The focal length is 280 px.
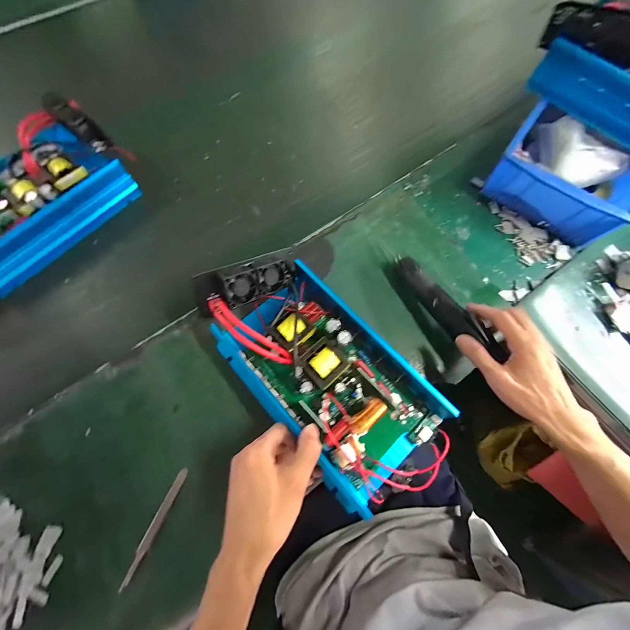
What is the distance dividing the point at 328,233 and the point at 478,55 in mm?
1423

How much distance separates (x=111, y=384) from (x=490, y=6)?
5.726 ft

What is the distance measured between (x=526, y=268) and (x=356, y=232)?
0.908ft

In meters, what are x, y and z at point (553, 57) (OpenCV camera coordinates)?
(0.344, -0.371, 0.396)

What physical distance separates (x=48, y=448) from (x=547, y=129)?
846 millimetres

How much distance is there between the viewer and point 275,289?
358mm

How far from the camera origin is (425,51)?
1.416 m

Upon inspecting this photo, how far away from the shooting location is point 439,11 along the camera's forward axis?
1.251m

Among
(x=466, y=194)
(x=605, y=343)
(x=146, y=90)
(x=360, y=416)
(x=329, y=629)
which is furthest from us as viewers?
(x=146, y=90)

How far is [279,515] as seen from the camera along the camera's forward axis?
0.236m

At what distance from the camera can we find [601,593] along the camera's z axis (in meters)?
0.787

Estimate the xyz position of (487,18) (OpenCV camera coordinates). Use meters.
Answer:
(0.692, -1.194, 1.107)

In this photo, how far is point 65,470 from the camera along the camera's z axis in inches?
12.91

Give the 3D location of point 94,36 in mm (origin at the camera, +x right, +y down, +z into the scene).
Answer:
(-641, -807, 798)

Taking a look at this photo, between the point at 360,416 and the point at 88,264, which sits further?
the point at 88,264

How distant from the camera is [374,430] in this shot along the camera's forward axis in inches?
12.62

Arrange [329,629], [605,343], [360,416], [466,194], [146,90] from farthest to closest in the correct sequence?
1. [146,90]
2. [466,194]
3. [605,343]
4. [329,629]
5. [360,416]

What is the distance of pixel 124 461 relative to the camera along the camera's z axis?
33.9 centimetres

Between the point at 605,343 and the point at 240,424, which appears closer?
the point at 240,424

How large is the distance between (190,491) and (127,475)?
0.080m

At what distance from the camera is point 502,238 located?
0.454 metres

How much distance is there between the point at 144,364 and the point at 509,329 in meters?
0.460

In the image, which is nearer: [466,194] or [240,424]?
[240,424]
